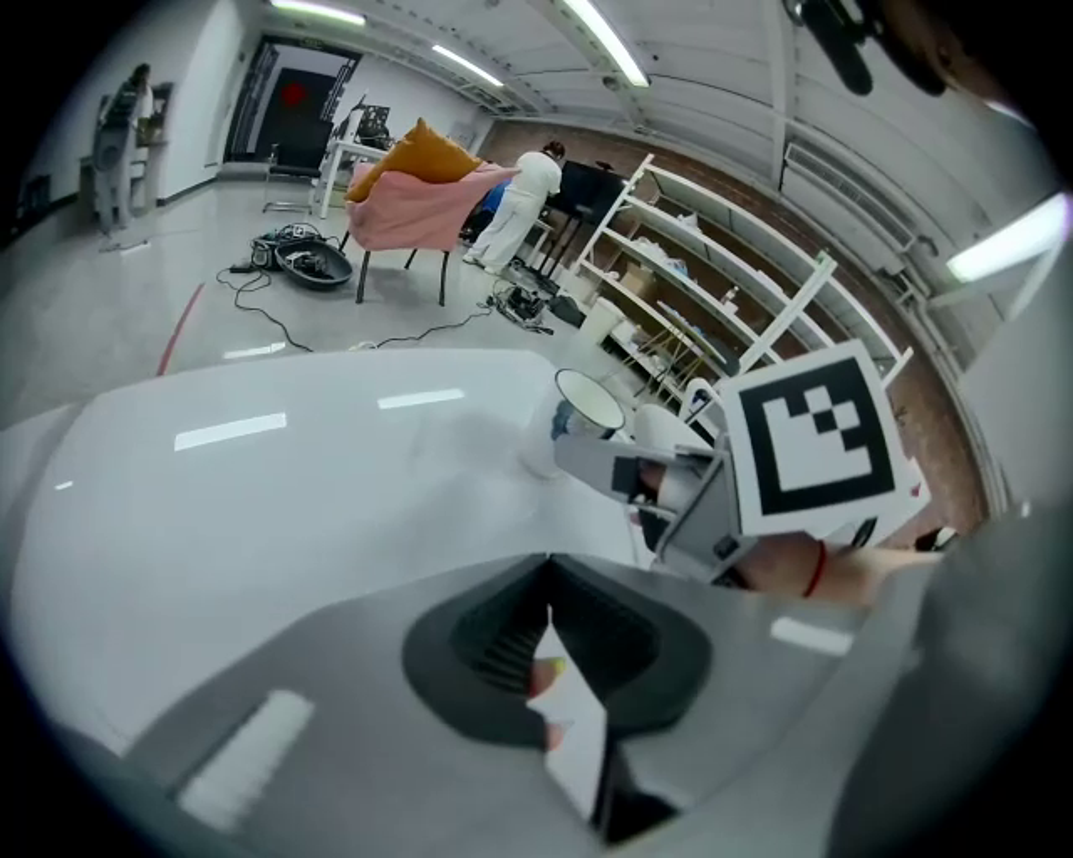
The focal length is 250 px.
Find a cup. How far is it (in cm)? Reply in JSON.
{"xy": [572, 389], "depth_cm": 23.1}
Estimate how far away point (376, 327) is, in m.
0.910
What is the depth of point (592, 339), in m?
2.351
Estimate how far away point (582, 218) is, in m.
2.524
